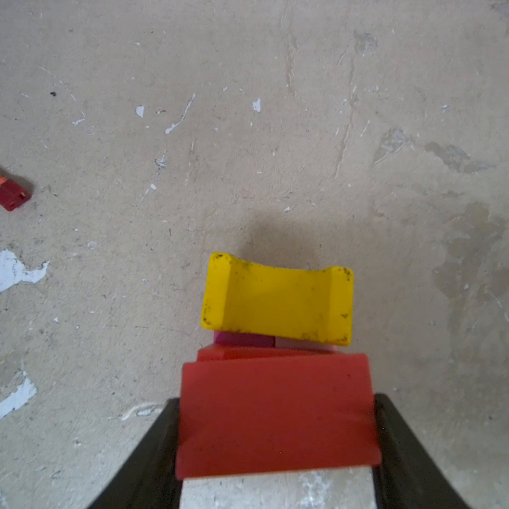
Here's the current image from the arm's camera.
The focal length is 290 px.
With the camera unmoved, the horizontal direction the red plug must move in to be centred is right.
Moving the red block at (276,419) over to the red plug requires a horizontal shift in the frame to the left.
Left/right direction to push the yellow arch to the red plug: left.
